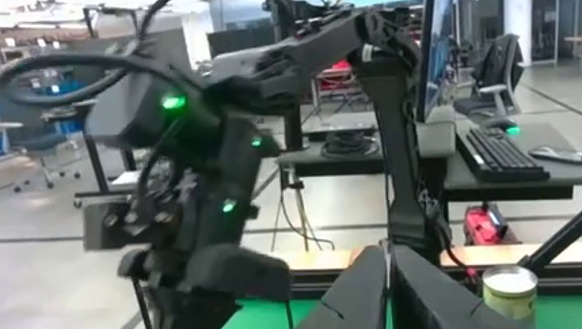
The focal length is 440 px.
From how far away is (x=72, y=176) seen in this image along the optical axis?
5.490 meters

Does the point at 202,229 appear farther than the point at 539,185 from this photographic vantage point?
No

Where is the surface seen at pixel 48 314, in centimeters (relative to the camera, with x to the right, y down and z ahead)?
(-136.3, 85.3, 262.1)

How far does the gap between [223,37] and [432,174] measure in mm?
4532

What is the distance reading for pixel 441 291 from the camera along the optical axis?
0.075m

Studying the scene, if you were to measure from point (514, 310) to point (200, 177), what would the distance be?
412mm

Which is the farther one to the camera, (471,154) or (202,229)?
(471,154)

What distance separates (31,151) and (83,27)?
1.559m

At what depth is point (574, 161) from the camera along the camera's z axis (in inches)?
39.91

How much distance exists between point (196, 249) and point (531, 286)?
42.1 cm

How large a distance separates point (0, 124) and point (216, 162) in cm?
599.8

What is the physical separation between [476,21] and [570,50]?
1146 mm

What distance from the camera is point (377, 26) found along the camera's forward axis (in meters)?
0.508

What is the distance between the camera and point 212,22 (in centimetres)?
515.4

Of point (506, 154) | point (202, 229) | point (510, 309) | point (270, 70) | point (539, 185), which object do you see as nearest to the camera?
point (202, 229)

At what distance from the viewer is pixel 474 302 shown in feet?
0.230

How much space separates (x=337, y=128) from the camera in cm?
123.2

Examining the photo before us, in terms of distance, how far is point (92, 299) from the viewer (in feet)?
8.891

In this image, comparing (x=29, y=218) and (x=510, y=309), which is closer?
(x=510, y=309)

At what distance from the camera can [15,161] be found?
5790 mm

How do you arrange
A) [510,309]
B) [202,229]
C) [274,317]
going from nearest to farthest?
[202,229]
[510,309]
[274,317]

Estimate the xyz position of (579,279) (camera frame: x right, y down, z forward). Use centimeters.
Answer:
(45.7, 18.1, 63.3)

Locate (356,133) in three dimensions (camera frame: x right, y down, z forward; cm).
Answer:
(17.5, -8.0, 115.7)
